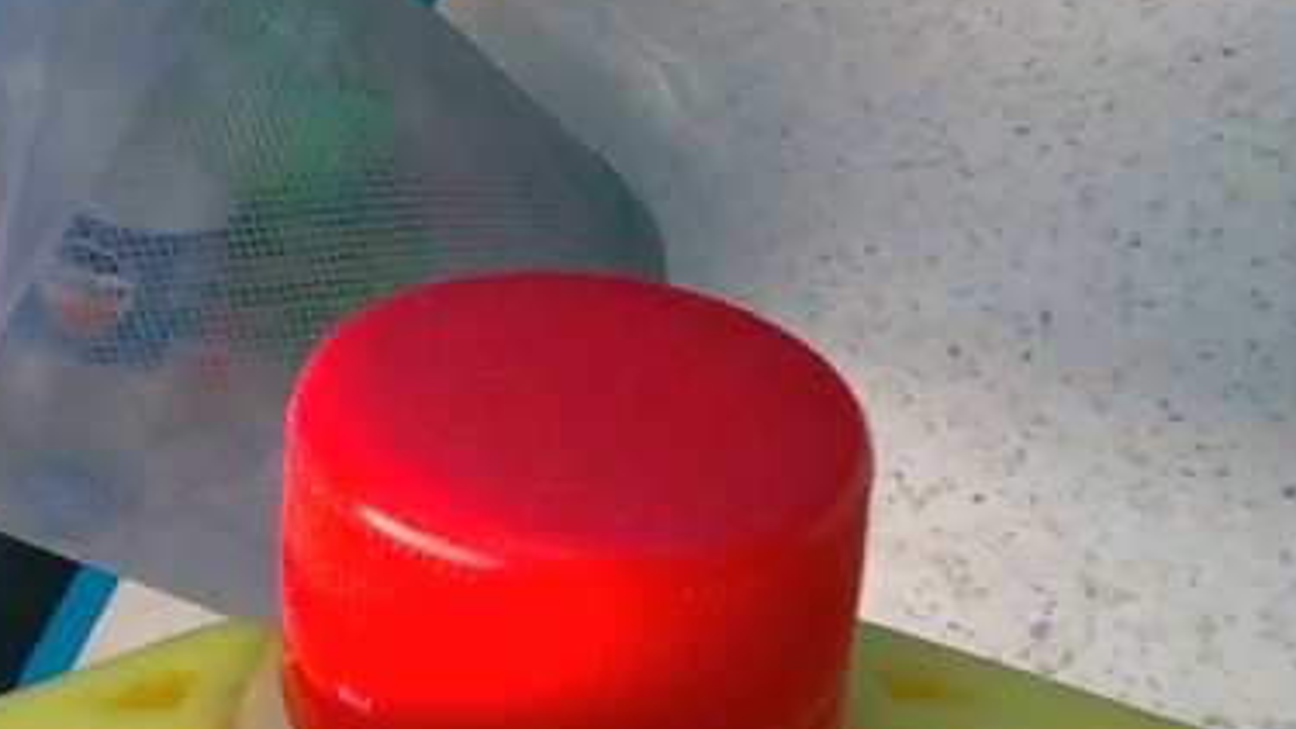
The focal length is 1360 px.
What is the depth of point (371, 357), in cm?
7.2
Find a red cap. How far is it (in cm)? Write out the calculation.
Pixel: (578, 499)
Opposite edges: (286, 564), (856, 587)
Size in the image = √((856 - 286)² + (587 - 564)²) = 570 px
Real size ≈ 2.7 cm
Distance from the camera = focal length × real size / size in the image = 1360 × 2.7 / 570 = 6.4 cm
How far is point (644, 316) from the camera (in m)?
0.077
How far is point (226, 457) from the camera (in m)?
0.386
